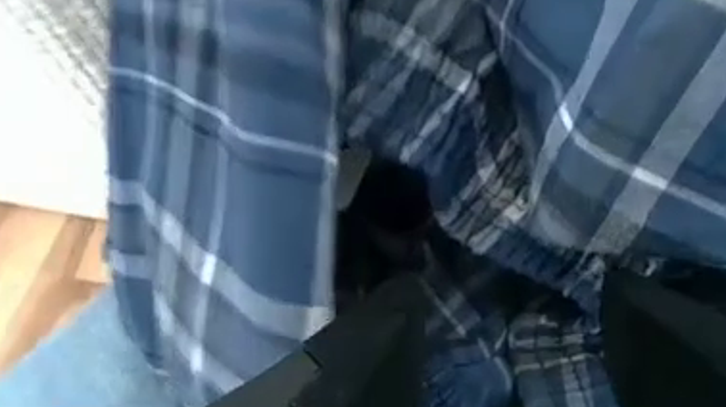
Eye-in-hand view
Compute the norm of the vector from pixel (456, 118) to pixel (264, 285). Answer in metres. 0.051 m.
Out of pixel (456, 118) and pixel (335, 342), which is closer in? Pixel (335, 342).
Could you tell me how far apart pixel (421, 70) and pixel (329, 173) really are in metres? 0.034 m.
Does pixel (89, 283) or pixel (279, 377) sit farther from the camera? Pixel (89, 283).
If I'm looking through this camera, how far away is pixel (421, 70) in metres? 0.128 m.
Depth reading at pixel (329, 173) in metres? 0.109 m.
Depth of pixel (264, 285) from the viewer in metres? 0.110 m.
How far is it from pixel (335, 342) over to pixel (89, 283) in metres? 0.253 m.
